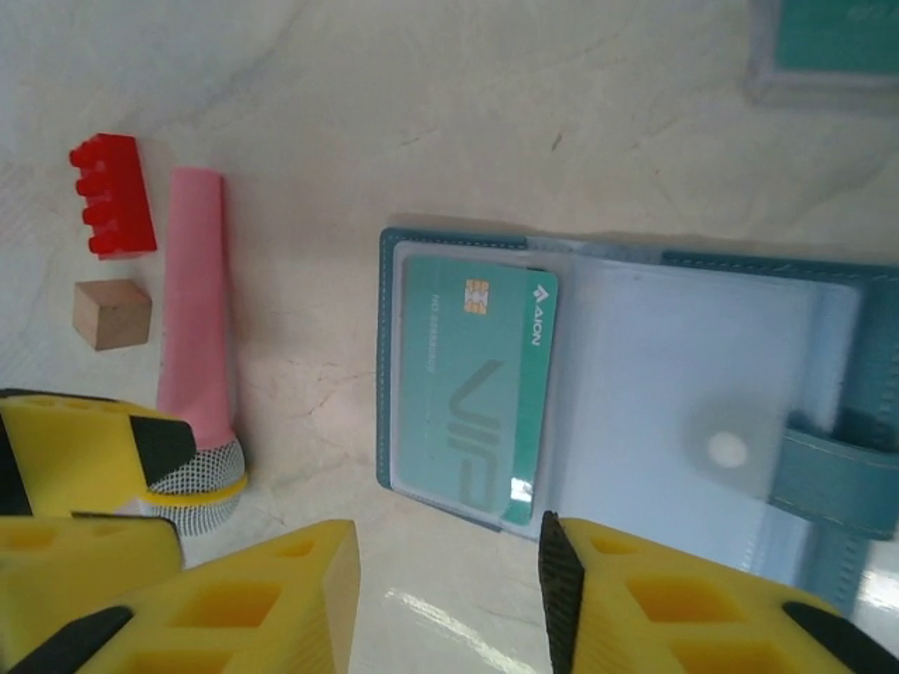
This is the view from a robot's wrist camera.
Prompt: The wooden cube seen at (113, 312) is the target. Does the card need to go farther from the camera or closer to it to reach it? Answer with one word.
Response: farther

Prompt: Is the card closer to the camera or farther from it than the red brick seen at (110, 211)?
Response: closer

Prompt: Which way must the wooden cube seen at (113, 312) move to reach the card, left or right?
Response: right

